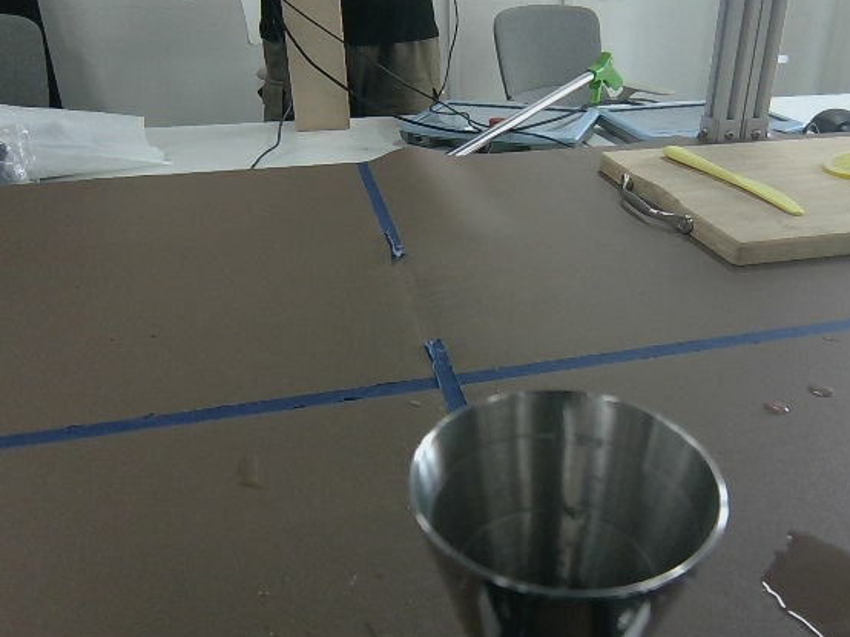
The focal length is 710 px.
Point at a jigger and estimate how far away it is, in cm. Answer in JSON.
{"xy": [568, 507], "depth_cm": 19.8}
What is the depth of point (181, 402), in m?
0.332
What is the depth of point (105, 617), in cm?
22.6
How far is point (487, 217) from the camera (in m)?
0.555
